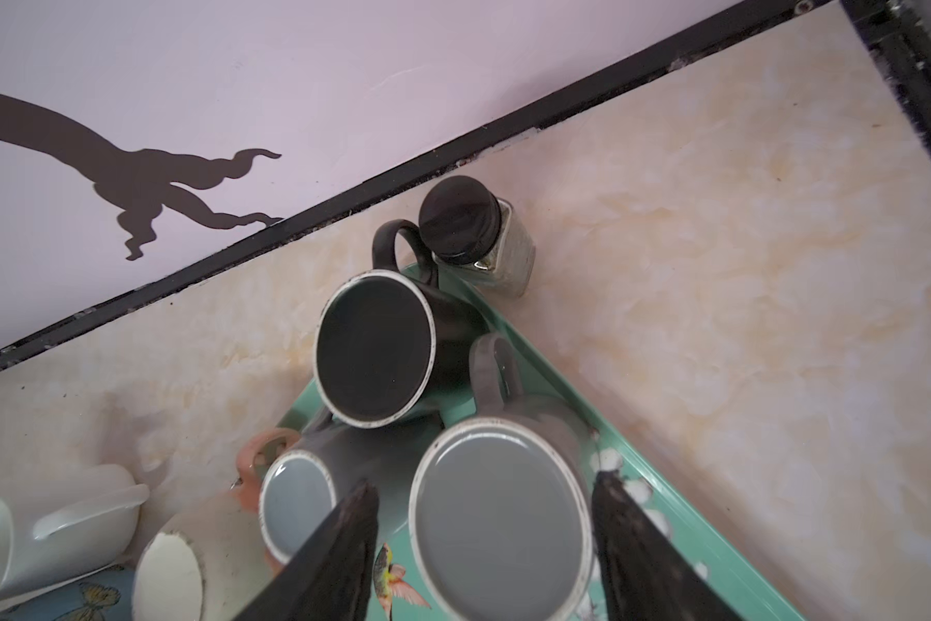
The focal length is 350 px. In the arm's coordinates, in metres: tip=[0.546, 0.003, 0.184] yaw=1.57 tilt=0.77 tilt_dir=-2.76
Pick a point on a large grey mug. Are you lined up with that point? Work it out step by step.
Large grey mug: pixel (499, 529)
Going straight down, the gripper lands at: (518, 459)
Offset right in the picture ≈ -0.009 m
Offset up in the picture ≈ -0.025 m
Picture right, in the arm's axes = (cos(yaw), sin(yaw)) = (cos(1.57), sin(1.57)) = (0.001, 1.000)
Picture up, in the arm's axes = (-sin(yaw), cos(yaw)) = (-1.000, 0.001)
Move = offset right × picture right + offset up × picture up = -0.009 × (0.001, 1.000) + (-0.025) × (-1.000, 0.001) = (0.025, -0.009) m
New position = tip + move = (0.546, 0.003) + (0.025, -0.009) = (0.571, -0.006) m
Length of the move = √(0.025² + (-0.009)²) = 0.027 m
Lined up (within 0.02 m)? 0.027 ≥ 0.02, so no
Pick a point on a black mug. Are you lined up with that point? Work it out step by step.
Black mug: pixel (376, 350)
Going straight down, the gripper lands at: (518, 459)
Offset right in the picture ≈ -0.082 m
Offset up in the picture ≈ 0.044 m
Picture right, in the arm's axes = (cos(yaw), sin(yaw)) = (cos(1.57), sin(1.57)) = (0.001, 1.000)
Picture up, in the arm's axes = (-sin(yaw), cos(yaw)) = (-1.000, 0.001)
Move = offset right × picture right + offset up × picture up = -0.082 × (0.001, 1.000) + 0.044 × (-1.000, 0.001) = (-0.044, -0.082) m
New position = tip + move = (0.546, 0.003) + (-0.044, -0.082) = (0.502, -0.079) m
Length of the move = √((-0.044)² + (-0.082)²) = 0.093 m
Lined up (within 0.02 m)? 0.093 ≥ 0.02, so no
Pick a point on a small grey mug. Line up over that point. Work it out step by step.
Small grey mug: pixel (294, 500)
Going straight down, the gripper lands at: (518, 459)
Offset right in the picture ≈ -0.126 m
Offset up in the picture ≈ -0.029 m
Picture right, in the arm's axes = (cos(yaw), sin(yaw)) = (cos(1.57), sin(1.57)) = (0.001, 1.000)
Picture up, in the arm's axes = (-sin(yaw), cos(yaw)) = (-1.000, 0.001)
Move = offset right × picture right + offset up × picture up = -0.126 × (0.001, 1.000) + (-0.029) × (-1.000, 0.001) = (0.029, -0.126) m
New position = tip + move = (0.546, 0.003) + (0.029, -0.126) = (0.575, -0.123) m
Length of the move = √(0.029² + (-0.126)²) = 0.129 m
Lined up before moving (within 0.02 m)? 0.129 ≥ 0.02, so no
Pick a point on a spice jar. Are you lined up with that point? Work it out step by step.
Spice jar: pixel (469, 237)
Going straight down, the gripper lands at: (518, 459)
Offset right in the picture ≈ -0.024 m
Offset up in the picture ≈ 0.093 m
Picture right, in the arm's axes = (cos(yaw), sin(yaw)) = (cos(1.57), sin(1.57)) = (0.001, 1.000)
Picture up, in the arm's axes = (-sin(yaw), cos(yaw)) = (-1.000, 0.001)
Move = offset right × picture right + offset up × picture up = -0.024 × (0.001, 1.000) + 0.093 × (-1.000, 0.001) = (-0.093, -0.024) m
New position = tip + move = (0.546, 0.003) + (-0.093, -0.024) = (0.453, -0.021) m
Length of the move = √((-0.093)² + (-0.024)²) = 0.096 m
Lined up (within 0.02 m)? 0.096 ≥ 0.02, so no
